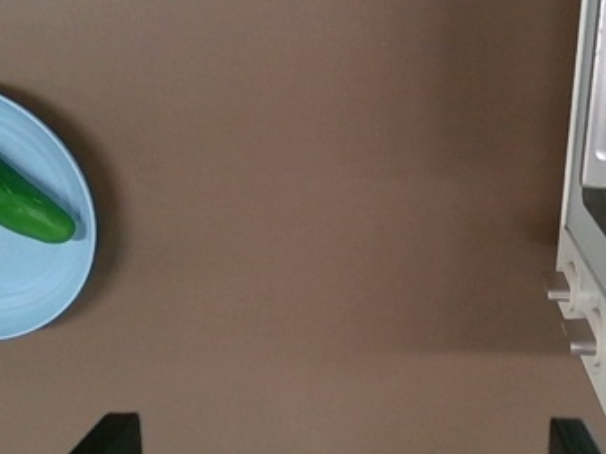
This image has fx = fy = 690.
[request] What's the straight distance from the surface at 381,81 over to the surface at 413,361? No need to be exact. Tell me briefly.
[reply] I'd say 10 inches.
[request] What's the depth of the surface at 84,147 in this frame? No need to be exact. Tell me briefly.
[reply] I'd say 23 inches.
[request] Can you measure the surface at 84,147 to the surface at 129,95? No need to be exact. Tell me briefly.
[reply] I get 2 inches.
